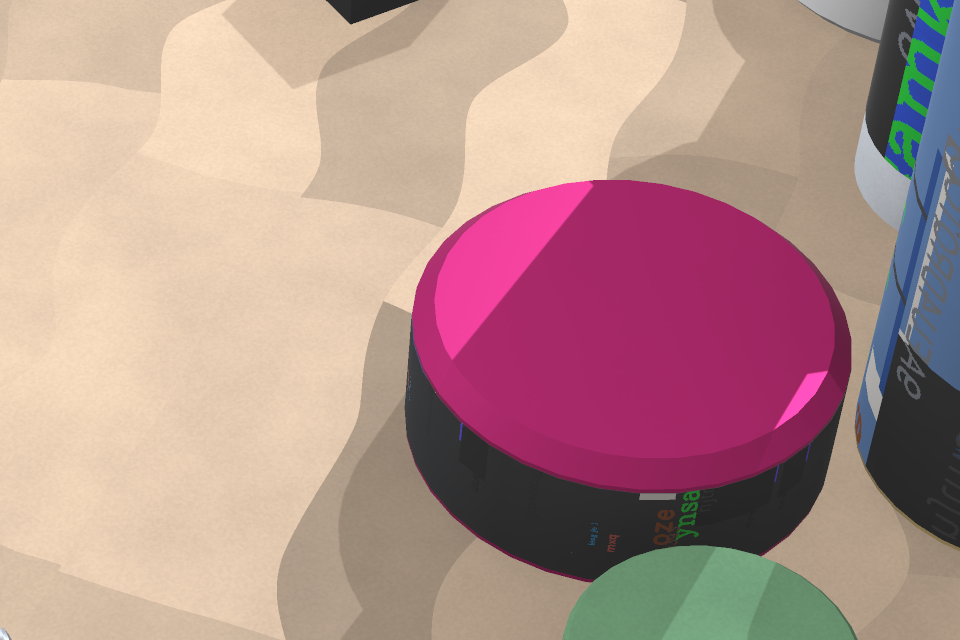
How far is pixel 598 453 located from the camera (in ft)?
1.60

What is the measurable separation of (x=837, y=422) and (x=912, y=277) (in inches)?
1.35

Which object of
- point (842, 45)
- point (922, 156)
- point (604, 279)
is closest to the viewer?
point (922, 156)

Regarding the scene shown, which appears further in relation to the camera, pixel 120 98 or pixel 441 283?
pixel 120 98

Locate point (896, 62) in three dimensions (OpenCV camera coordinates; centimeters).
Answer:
(8.8, -5.5, 57.2)

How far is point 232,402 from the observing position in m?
0.54

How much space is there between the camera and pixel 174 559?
1.670ft

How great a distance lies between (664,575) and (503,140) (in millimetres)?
156

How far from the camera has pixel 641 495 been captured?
48.9 cm

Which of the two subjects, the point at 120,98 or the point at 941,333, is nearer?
the point at 941,333

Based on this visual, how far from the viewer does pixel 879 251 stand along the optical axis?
1.925 feet

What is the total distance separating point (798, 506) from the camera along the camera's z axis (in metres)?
0.51

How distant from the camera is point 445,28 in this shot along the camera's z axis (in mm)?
633

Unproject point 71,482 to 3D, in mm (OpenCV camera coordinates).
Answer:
(-79, 31, 521)

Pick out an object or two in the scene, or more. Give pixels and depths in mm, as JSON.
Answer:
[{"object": "can", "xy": [623, 376], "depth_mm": 503}]

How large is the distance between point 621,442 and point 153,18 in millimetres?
194

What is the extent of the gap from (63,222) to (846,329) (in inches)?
6.68

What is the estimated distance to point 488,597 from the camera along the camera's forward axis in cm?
50.8
